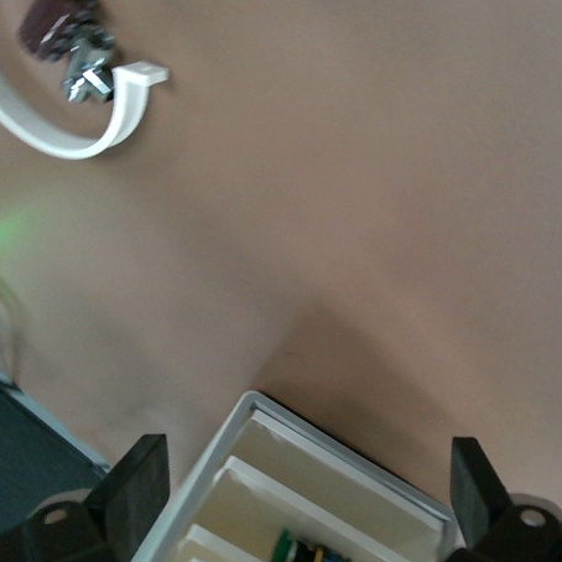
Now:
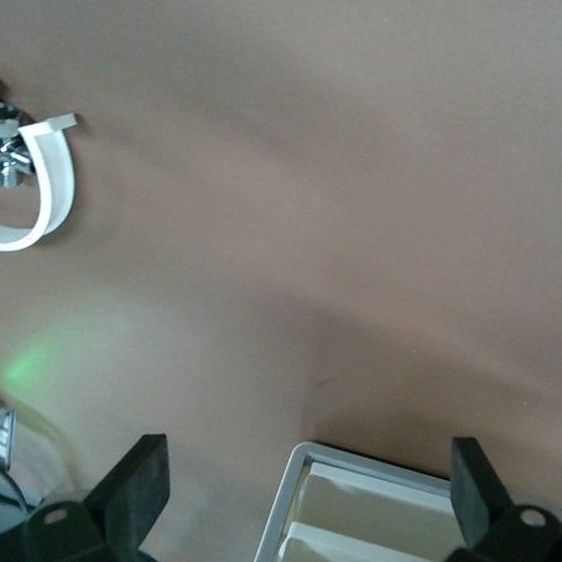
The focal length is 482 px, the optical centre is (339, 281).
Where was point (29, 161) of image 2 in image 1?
[107, 94]
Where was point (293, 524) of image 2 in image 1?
[231, 457]
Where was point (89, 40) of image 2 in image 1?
[211, 21]
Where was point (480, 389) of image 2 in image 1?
[413, 401]
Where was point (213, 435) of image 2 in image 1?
[173, 357]
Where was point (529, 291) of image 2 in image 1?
[481, 352]
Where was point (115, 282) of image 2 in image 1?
[139, 212]
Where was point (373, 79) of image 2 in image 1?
[439, 166]
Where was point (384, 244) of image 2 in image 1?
[389, 279]
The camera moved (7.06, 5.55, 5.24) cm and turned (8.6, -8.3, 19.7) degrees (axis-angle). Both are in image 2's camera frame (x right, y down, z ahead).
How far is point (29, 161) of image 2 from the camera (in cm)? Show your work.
Same point in image 1: (107, 94)
Lens distortion: small
Without the rotation = (107, 94) rotated by (-8.6, 8.3, -19.7) degrees = (161, 249)
Shift in x = 161 - 29 = 132 px
Pixels from centre = 161 - 339 = -178 px
Depth = (focal length · move right - pixels from centre · move ahead) / shift = (482 · 7.06 - (-178) · 5.24) / 132 = (3402.92 - (-932.72)) / 132 = 4335.64 / 132 = 32.8 cm
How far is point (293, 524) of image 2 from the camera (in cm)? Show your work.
Same point in image 1: (231, 457)
Lens distortion: small
Without the rotation = (231, 457) rotated by (-8.6, 8.3, -19.7) degrees = (378, 557)
Shift in x = 378 - 293 = 85 px
Pixels from centre = 378 - 339 = 39 px
Depth = (focal length · move right - pixels from centre · move ahead) / shift = (482 · 7.06 - 39 · 5.24) / 85 = (3402.92 - 204.36) / 85 = 3198.56 / 85 = 37.6 cm
